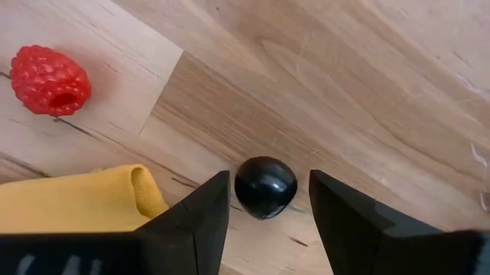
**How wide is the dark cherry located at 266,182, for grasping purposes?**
2.7 centimeters

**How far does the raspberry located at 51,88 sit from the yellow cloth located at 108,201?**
4.9 centimeters

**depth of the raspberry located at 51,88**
8.5 centimeters

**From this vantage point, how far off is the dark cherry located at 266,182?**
10.4 centimeters

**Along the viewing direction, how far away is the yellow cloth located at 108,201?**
10.4 centimeters

